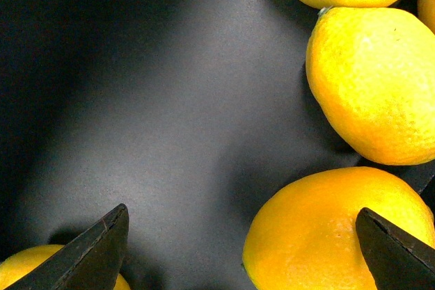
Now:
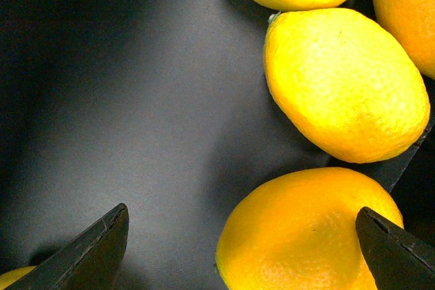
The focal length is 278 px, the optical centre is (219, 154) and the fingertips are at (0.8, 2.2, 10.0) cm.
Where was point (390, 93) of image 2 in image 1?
out of view
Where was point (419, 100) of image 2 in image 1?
out of view
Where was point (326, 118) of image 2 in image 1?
[366, 113]
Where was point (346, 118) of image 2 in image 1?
[387, 115]
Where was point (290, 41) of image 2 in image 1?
[342, 33]
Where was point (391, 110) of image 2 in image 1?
[433, 113]
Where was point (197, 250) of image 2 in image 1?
[218, 242]
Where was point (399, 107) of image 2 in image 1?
out of view
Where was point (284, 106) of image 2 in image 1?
[324, 97]
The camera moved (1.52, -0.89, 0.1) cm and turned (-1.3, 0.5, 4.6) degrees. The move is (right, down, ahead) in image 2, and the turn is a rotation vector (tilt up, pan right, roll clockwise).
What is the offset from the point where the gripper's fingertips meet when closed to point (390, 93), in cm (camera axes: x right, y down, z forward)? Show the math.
In image 1: out of view, so can't triangulate
Depth: about 10.5 cm
Right of the camera = (x - centre x) * depth / focal length = (390 - 219) * 10.5 / 278 = 6.5 cm
Down from the camera = (y - centre y) * depth / focal length = (93 - 154) * 10.5 / 278 = -2.3 cm
From the fingertips = (right, down, depth) - fingertips = (6.5, -2.3, 10.5) - (0.8, 2.2, 10.0) = (5.7, -4.5, 0.5) cm
Between the fingers? no
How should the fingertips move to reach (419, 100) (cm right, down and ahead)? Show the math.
In image 1: out of view, so can't triangulate
Depth: about 10.7 cm
Right of the camera = (x - centre x) * depth / focal length = (419 - 219) * 10.7 / 278 = 7.7 cm
Down from the camera = (y - centre y) * depth / focal length = (100 - 154) * 10.7 / 278 = -2.1 cm
From the fingertips = (right, down, depth) - fingertips = (7.7, -2.1, 10.7) - (0.8, 2.2, 10.0) = (6.9, -4.3, 0.7) cm
Between the fingers? no
